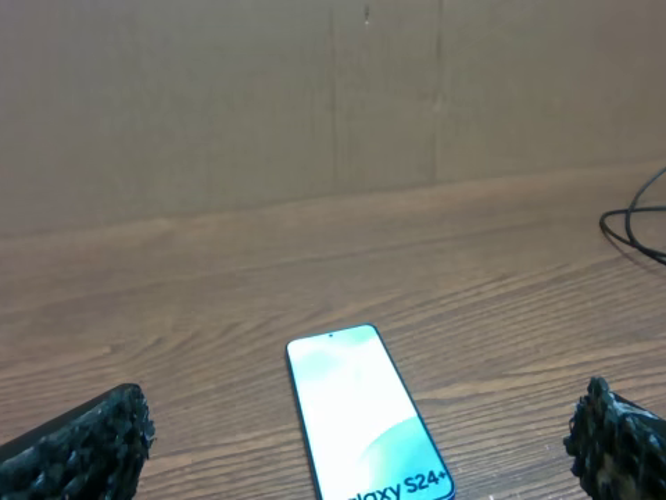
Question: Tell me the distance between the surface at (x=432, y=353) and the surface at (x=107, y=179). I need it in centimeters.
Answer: 44 centimeters.

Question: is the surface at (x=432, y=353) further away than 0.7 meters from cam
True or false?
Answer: False.

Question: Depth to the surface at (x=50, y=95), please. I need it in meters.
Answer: 0.51 meters.

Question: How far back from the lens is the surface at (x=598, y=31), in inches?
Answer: 24 inches.

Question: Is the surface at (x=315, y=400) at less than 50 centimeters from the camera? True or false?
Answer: True.

